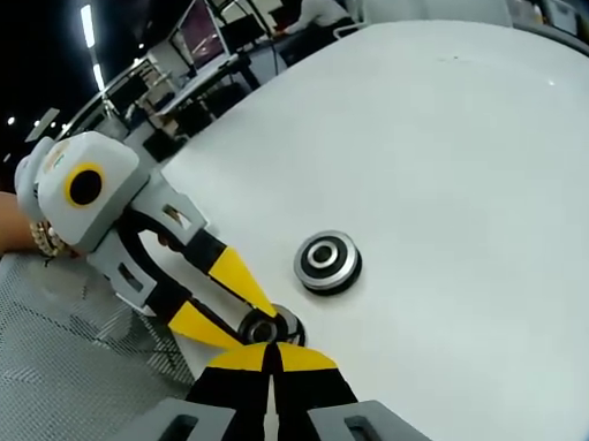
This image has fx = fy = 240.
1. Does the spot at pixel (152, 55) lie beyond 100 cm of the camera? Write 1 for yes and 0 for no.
1
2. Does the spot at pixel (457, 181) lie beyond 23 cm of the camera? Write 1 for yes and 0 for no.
0
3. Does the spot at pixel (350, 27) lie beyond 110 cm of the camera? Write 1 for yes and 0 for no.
1
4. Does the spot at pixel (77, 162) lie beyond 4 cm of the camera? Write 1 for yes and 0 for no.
1
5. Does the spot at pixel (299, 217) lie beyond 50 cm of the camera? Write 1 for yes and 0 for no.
0
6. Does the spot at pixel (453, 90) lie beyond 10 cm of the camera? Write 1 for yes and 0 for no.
1
